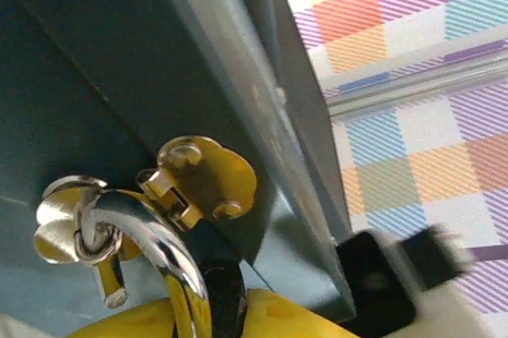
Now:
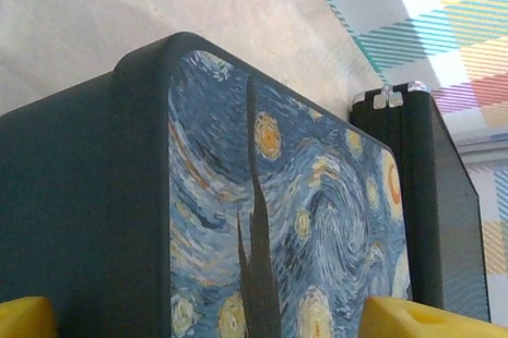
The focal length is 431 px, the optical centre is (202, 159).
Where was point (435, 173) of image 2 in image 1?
out of view
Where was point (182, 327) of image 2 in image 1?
out of view
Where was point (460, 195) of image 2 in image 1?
[305, 63]
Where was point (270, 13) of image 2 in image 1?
out of view
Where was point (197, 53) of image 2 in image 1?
out of view
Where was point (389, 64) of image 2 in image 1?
out of view
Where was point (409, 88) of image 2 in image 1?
out of view
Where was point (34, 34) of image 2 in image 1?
out of view
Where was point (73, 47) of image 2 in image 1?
out of view
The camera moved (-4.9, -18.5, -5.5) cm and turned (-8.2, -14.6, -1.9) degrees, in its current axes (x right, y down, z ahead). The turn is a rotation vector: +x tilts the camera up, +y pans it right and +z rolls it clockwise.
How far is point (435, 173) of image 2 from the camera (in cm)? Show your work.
Match in image 1: out of view, so can't triangulate
Depth ≈ 33.0 cm
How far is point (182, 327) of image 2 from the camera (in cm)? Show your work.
Match in image 1: out of view, so can't triangulate
Depth ≈ 8.0 cm
